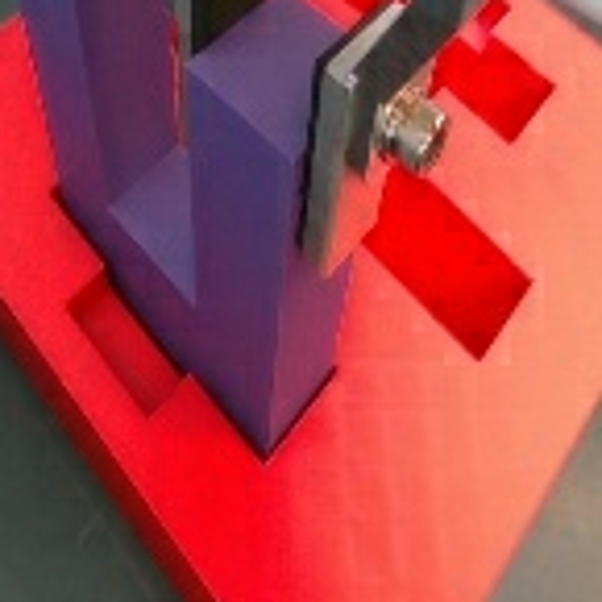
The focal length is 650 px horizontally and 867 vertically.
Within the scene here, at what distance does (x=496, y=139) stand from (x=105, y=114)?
0.147 m

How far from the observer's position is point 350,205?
0.429 feet

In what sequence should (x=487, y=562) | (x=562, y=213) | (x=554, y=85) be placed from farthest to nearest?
1. (x=554, y=85)
2. (x=562, y=213)
3. (x=487, y=562)

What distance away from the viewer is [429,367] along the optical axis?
21.0 centimetres

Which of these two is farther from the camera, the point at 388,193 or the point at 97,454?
the point at 388,193

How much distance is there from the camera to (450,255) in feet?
0.825

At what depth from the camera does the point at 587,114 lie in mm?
264

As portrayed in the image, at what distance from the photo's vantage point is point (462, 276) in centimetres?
25.2

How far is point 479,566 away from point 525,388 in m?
0.048

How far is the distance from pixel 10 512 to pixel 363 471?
0.127 m

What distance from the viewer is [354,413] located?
200 millimetres

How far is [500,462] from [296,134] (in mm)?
112

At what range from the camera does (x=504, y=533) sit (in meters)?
0.191

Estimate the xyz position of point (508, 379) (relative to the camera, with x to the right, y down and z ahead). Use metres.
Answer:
(0.065, 0.019, 0.212)

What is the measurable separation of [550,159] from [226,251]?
149mm

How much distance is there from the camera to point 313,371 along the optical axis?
0.192 meters

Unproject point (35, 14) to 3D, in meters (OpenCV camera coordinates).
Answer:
(-0.073, -0.060, 0.173)

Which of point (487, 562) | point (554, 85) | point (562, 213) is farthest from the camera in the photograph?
point (554, 85)

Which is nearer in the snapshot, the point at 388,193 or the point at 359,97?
the point at 359,97

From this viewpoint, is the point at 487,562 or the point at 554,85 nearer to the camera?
the point at 487,562

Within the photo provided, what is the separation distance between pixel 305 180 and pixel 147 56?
0.255 feet

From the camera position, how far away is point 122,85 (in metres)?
0.182

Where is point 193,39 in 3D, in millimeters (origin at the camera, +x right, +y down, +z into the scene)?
(-23, -41, 135)
